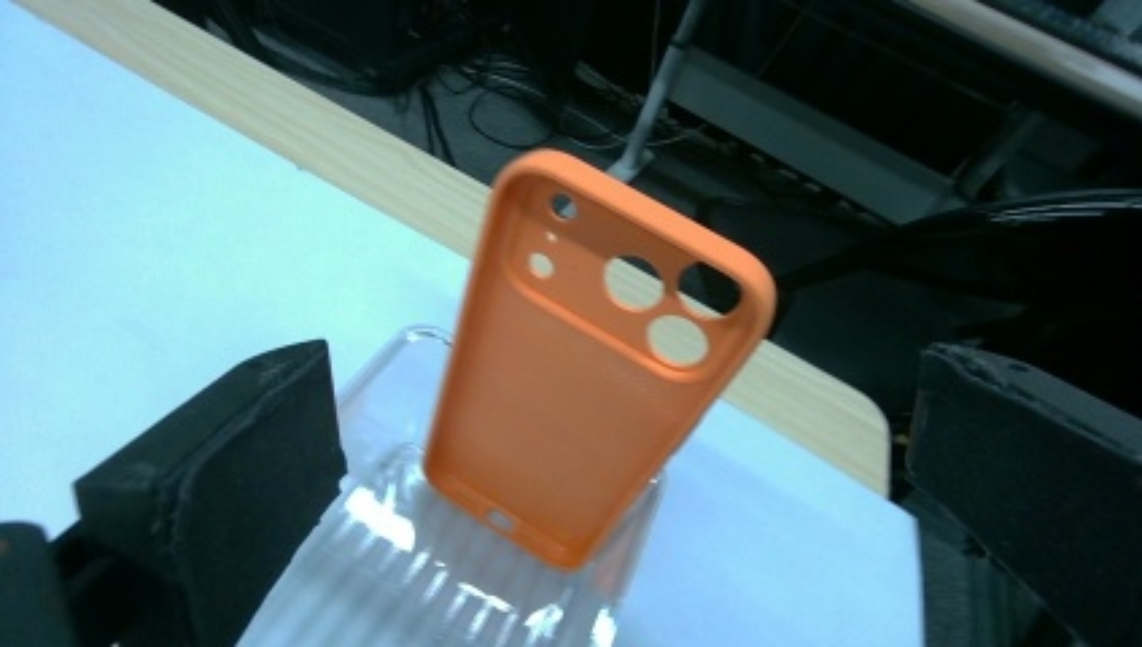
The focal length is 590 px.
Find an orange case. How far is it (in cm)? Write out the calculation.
Pixel: (569, 411)
Edges: (464, 304), (687, 430)
Size in pixels = √((687 − 464)² + (430 − 304)²) = 256 px
Real size ≈ 7.4 cm
Distance from the camera = focal length × real size ÷ size in pixels = 590 × 7.4 ÷ 256 = 17.1 cm
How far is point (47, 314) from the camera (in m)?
0.243
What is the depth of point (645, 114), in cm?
152.9
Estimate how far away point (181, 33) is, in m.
0.438
